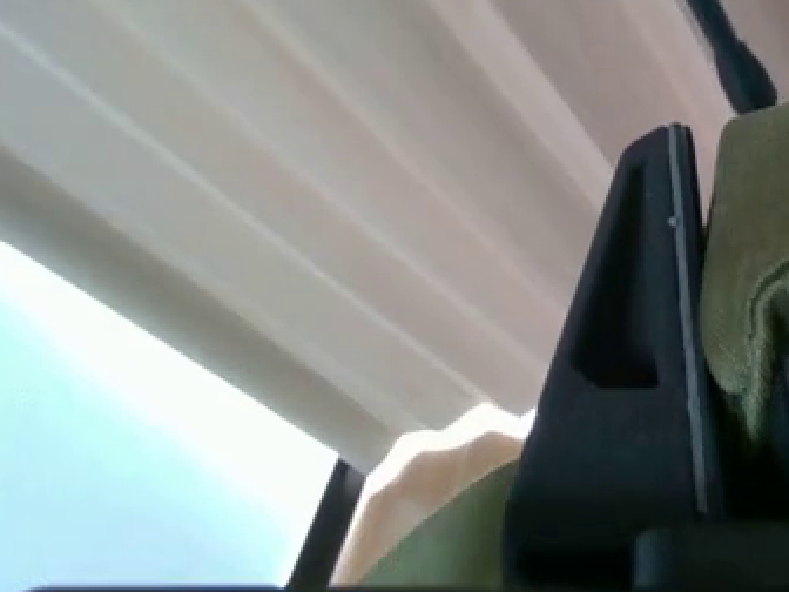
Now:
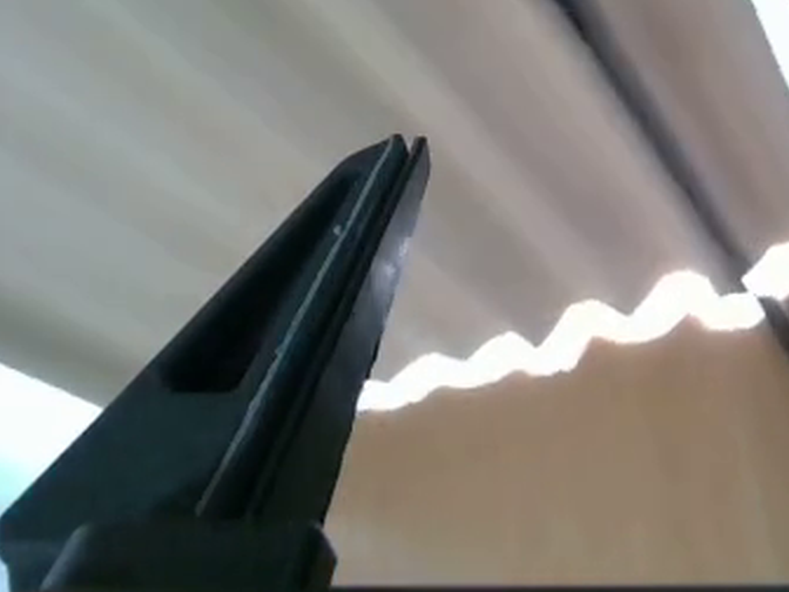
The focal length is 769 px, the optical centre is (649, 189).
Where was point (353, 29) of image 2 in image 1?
[523, 89]
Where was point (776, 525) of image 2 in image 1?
out of view
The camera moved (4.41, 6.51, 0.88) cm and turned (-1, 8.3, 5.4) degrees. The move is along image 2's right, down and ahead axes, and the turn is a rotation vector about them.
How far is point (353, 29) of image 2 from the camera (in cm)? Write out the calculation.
Same point in image 1: (523, 89)
Lens distortion: small
Corrected for the turn = (523, 89) rotated by (1, -8.3, -5.4) degrees = (395, 90)
Parallax in y = 90 - 29 = 61 px
Pixels from centre = 90 - 189 = -99 px
Depth = (focal length * move down - pixels from centre * move ahead) / parallax = (769 * 6.51 - (-99) * 0.88) / 61 = (5006.19 - (-87.12)) / 61 = 5093.31 / 61 = 83.5 cm
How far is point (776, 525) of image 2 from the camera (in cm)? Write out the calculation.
Same point in image 1: out of view, so can't triangulate
Depth by eye ~ 104.2 cm
